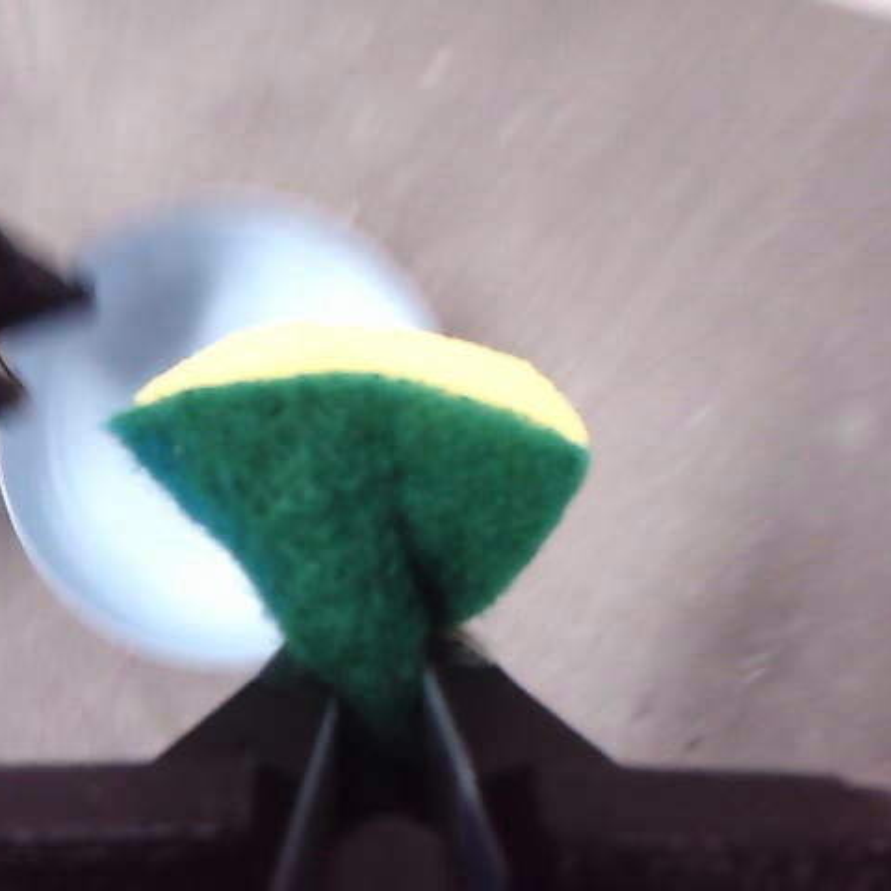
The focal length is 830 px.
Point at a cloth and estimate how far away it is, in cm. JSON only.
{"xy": [364, 503], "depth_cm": 10.0}
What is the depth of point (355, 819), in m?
0.103
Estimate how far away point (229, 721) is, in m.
0.087
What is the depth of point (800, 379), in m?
0.443
